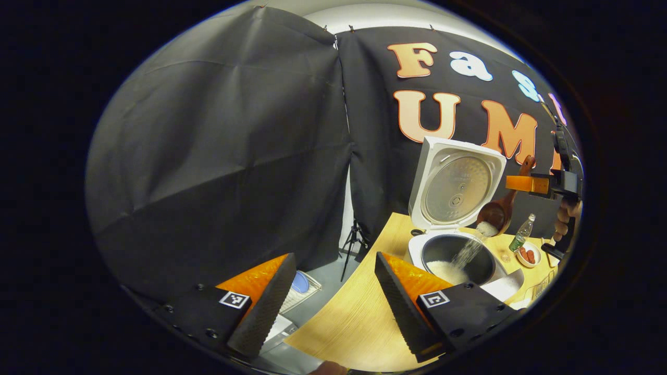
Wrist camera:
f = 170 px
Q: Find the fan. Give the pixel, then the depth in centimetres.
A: fan not visible
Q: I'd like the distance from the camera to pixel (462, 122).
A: 51.9cm
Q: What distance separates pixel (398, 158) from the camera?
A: 85.7cm
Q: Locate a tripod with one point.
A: (353, 245)
